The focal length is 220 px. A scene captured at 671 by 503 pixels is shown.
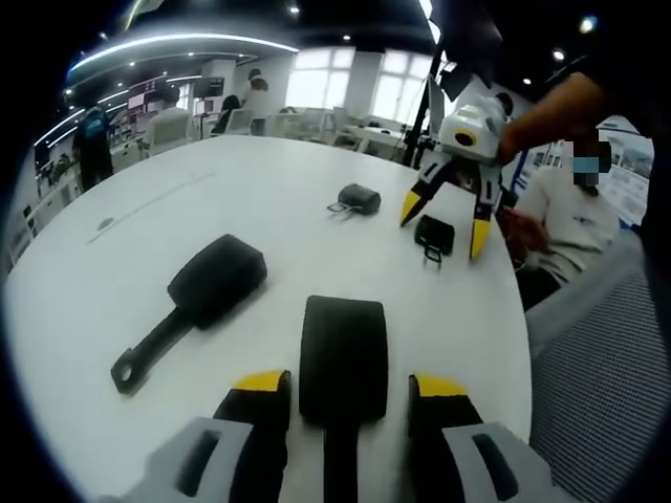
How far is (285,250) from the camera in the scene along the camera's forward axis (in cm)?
21.4

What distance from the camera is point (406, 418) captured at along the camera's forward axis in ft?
0.37

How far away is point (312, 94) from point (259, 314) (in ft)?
15.89

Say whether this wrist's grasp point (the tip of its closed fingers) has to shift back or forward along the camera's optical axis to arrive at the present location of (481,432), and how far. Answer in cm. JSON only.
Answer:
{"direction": "back", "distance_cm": 6.6}

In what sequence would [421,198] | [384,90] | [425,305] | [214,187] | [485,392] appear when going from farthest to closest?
[384,90]
[214,187]
[421,198]
[425,305]
[485,392]

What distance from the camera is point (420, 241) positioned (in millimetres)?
256

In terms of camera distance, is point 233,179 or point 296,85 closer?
point 233,179

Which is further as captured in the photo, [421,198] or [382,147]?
[382,147]

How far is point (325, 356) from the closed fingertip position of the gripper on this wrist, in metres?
0.02

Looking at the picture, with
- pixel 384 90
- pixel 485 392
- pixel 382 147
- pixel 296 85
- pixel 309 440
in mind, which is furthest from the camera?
pixel 296 85

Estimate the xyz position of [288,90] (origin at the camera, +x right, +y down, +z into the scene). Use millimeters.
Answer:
(-1217, -3826, 3472)

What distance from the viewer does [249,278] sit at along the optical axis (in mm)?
155

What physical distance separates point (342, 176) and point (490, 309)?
1.174 feet

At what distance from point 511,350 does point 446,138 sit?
255 millimetres

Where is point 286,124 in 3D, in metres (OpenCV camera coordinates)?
(-1.059, -2.611, 3.252)

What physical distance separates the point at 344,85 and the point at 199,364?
182.58 inches

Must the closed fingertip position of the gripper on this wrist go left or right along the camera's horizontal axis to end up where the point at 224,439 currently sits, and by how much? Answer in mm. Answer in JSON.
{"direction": "left", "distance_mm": 43}

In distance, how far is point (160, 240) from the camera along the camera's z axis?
0.19 metres

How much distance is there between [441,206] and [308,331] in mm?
381

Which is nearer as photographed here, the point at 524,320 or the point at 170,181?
the point at 524,320

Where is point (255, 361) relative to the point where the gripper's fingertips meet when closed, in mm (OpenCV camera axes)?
(-62, 0, 11)

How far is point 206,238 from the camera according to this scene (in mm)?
210

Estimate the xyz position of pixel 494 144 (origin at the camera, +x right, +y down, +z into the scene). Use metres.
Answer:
(0.180, -0.153, 0.193)

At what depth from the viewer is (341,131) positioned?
2.09 meters

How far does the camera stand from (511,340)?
0.552ft

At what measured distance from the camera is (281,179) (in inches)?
14.29

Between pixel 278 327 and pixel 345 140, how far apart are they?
250.7 cm
